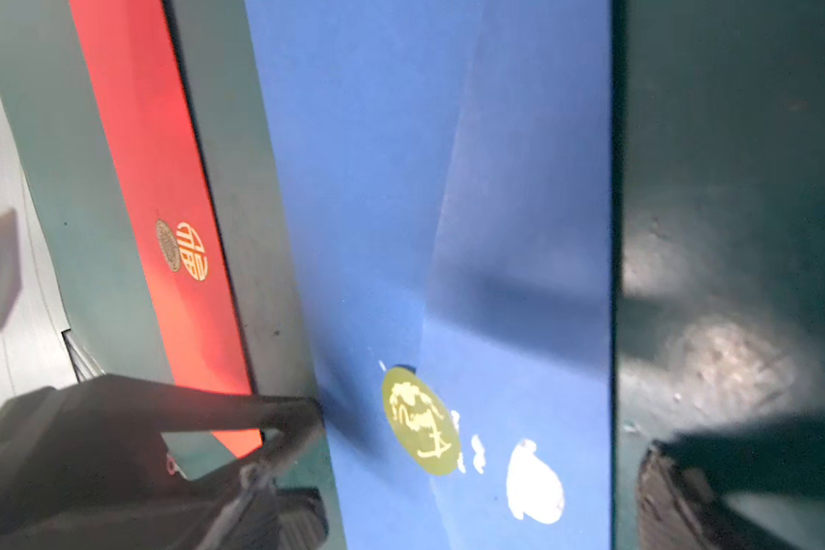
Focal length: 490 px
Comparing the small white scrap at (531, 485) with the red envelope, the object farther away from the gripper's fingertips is the red envelope.
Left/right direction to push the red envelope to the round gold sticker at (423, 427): right.
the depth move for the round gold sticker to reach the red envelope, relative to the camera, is farther
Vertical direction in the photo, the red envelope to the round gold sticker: down.
